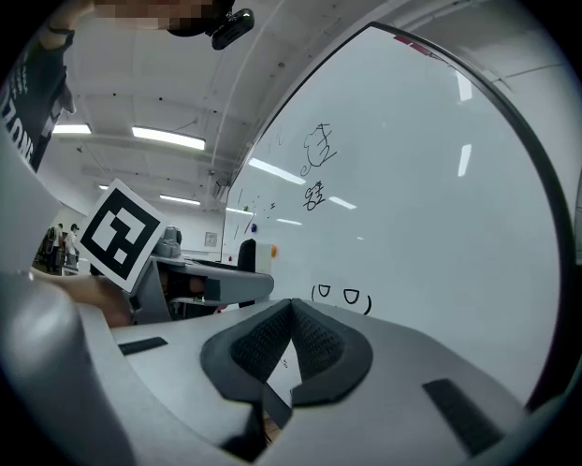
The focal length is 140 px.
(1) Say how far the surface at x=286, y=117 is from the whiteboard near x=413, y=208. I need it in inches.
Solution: approx. 17.7 inches
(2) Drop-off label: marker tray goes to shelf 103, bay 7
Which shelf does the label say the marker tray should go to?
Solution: Shelf 103
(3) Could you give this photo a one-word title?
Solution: Workspace
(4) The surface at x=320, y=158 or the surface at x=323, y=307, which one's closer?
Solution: the surface at x=323, y=307
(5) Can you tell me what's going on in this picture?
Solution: A wide-angle view from a gripper shows a large whiteboard with black marker scribbles in a bright indoor room, with a person holding a gripper-like device with a black-and-white square marker on it nearby.
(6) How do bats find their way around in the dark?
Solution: Many bats use echolocation, making high-pitched sounds and listening for the echoes.
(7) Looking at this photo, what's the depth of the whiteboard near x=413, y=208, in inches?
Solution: approx. 4.3 inches
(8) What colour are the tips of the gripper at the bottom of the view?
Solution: Black
